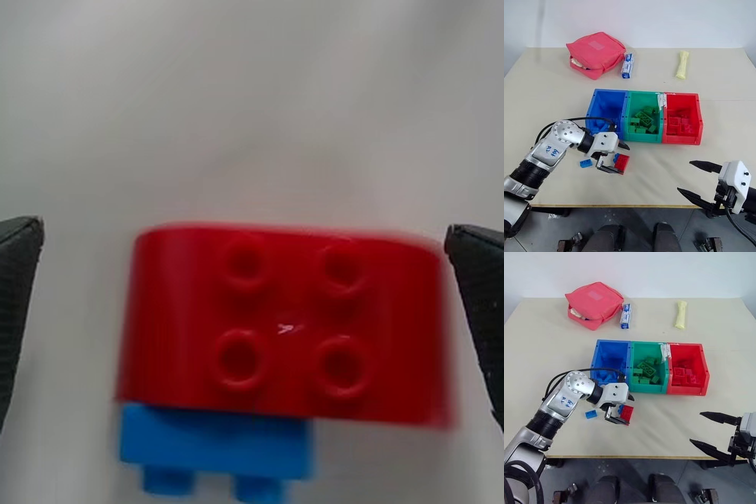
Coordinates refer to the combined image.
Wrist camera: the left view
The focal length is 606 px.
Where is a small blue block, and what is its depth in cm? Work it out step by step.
Position in the image: (212, 459)
Edges: (120, 446), (311, 465)
Size in the image = √((311 − 120)² + (465 − 446)²) = 192 px
Real size ≈ 3.2 cm
Depth = focal length × real size ÷ size in the image = 606 × 3.2 ÷ 192 = 10.1 cm
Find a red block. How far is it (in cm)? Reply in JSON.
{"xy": [284, 324], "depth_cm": 9.8}
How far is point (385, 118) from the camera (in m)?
0.13
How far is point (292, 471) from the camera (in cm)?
9.6
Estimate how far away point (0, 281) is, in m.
0.08
